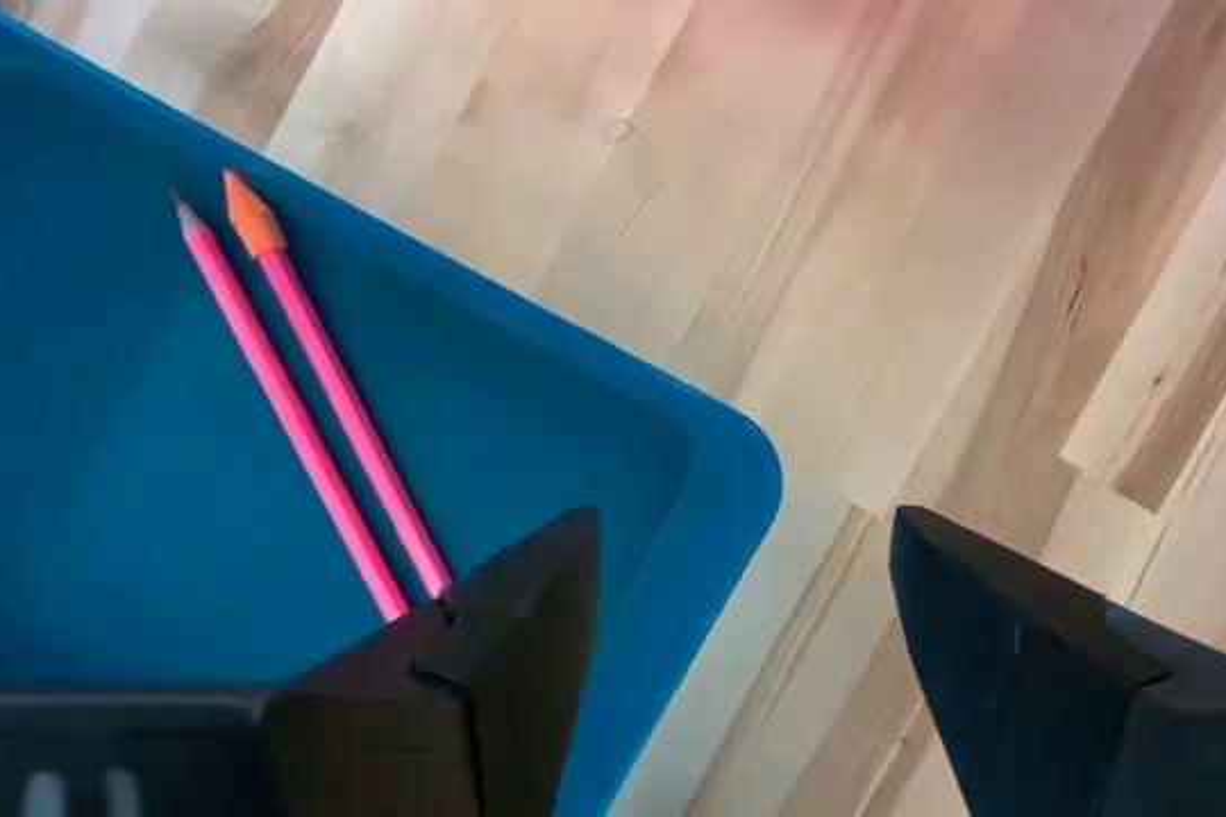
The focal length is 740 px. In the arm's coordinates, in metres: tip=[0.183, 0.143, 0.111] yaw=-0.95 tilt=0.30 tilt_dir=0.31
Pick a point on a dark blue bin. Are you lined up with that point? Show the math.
Dark blue bin: at (160, 575)
Spot straight below the gripper: (688, 450)
Offset right in the picture ≈ -0.162 m
Offset up in the picture ≈ -0.036 m
Picture right, in the arm's axes = (cos(yaw), sin(yaw)) = (cos(-0.95), sin(-0.95)) = (0.582, -0.813)
Picture up, in the arm's axes = (-sin(yaw), cos(yaw)) = (0.813, 0.582)
Move = offset right * picture right + offset up * picture up = -0.162 * (0.582, -0.813) + (-0.036) * (0.813, 0.582) = (-0.124, 0.111) m
Target = tip + move = (0.183, 0.143) + (-0.124, 0.111) = (0.059, 0.254) m
Length of the move = sqrt((-0.124)^2 + 0.111^2) = 0.166 m
Lined up (within 0.02 m)? 0.166 >= 0.02, so no
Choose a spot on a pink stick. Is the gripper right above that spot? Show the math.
Pink stick: at (348, 405)
Spot straight below the gripper: (688, 450)
Offset right in the picture ≈ -0.103 m
Offset up in the picture ≈ 0.016 m
Picture right, in the arm's axes = (cos(yaw), sin(yaw)) = (cos(-0.95), sin(-0.95)) = (0.582, -0.813)
Picture up, in the arm's axes = (-sin(yaw), cos(yaw)) = (0.813, 0.582)
Move = offset right * picture right + offset up * picture up = -0.103 * (0.582, -0.813) + 0.016 * (0.813, 0.582) = (-0.047, 0.093) m
Target = tip + move = (0.183, 0.143) + (-0.047, 0.093) = (0.136, 0.236) m
Length of the move = sqrt((-0.047)^2 + 0.093^2) = 0.104 m
Lined up (within 0.02 m)? 0.104 >= 0.02, so no
